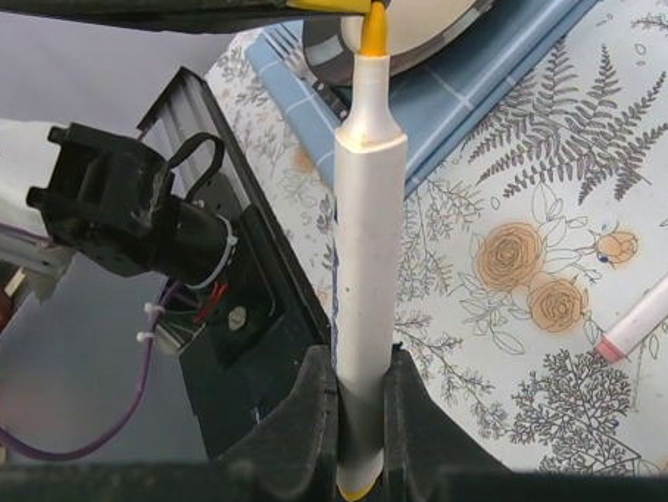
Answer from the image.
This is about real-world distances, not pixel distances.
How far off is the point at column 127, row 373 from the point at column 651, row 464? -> 45.6cm
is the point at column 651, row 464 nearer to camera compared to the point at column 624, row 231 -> yes
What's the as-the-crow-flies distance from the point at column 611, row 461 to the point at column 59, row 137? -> 37.5cm
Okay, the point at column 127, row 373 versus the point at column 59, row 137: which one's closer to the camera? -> the point at column 59, row 137
